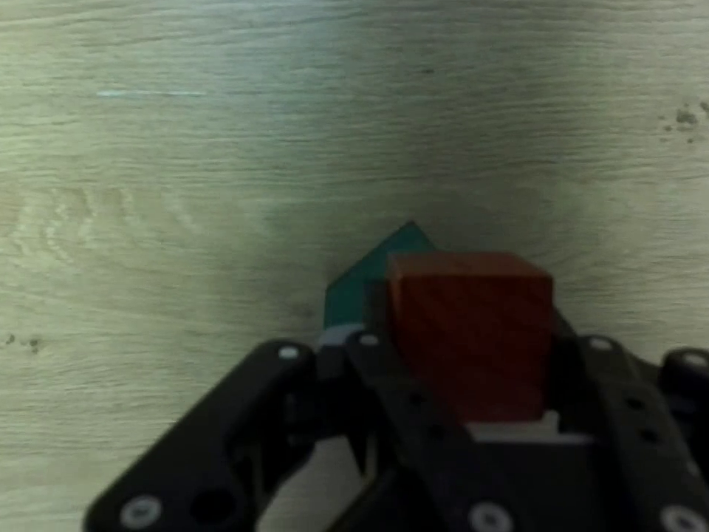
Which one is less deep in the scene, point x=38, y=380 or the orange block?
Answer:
the orange block
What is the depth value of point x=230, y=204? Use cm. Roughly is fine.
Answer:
23 cm
